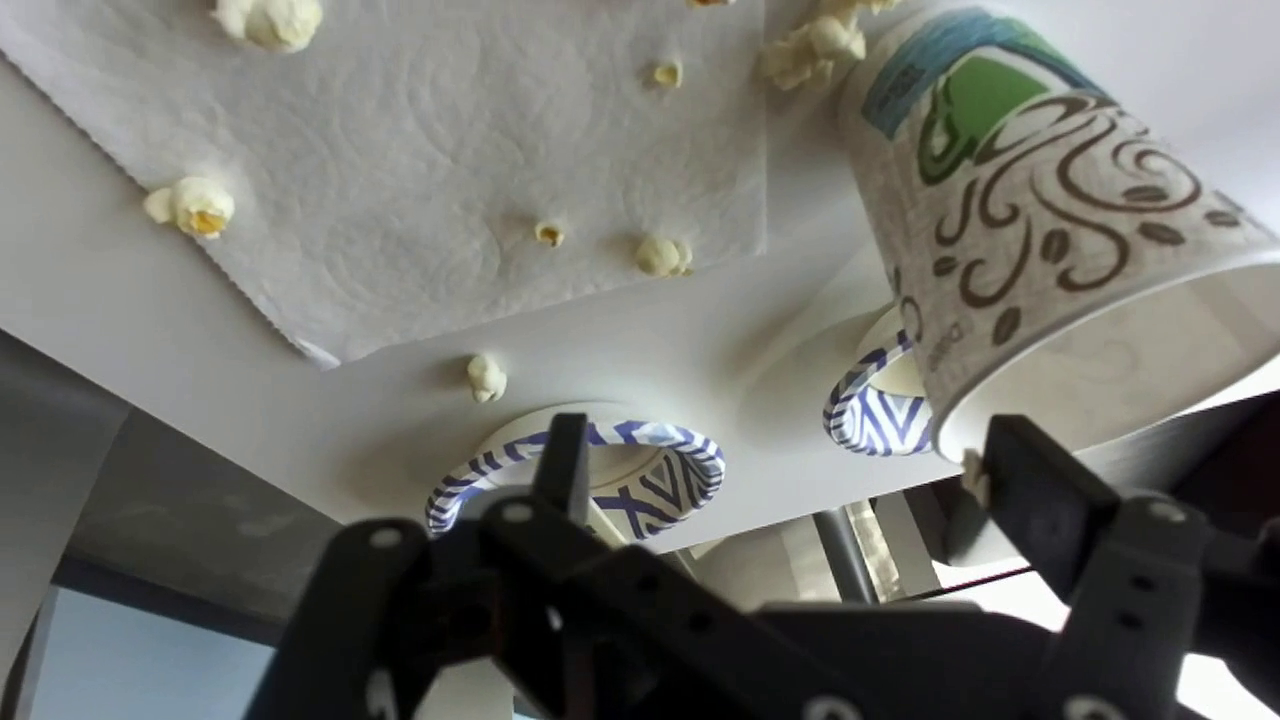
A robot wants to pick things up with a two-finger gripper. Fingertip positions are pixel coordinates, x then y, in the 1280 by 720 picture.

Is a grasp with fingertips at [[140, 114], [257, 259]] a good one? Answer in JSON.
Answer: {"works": true}

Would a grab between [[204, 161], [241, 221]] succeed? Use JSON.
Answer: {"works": true}

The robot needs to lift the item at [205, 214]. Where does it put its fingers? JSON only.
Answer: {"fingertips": [[100, 208], [271, 182]]}

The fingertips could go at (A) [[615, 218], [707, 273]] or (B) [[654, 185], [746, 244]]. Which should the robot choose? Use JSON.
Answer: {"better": "A", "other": "misses"}

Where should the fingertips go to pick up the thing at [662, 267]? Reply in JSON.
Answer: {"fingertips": [[613, 240], [710, 255]]}

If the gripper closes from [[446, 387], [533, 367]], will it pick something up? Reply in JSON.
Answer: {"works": true}

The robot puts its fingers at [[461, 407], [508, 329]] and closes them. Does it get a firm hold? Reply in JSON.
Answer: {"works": true}

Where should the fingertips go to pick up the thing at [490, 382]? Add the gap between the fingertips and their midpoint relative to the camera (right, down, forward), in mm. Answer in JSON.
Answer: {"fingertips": [[446, 380], [527, 363]], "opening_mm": 35, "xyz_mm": [-67, 4, 309]}

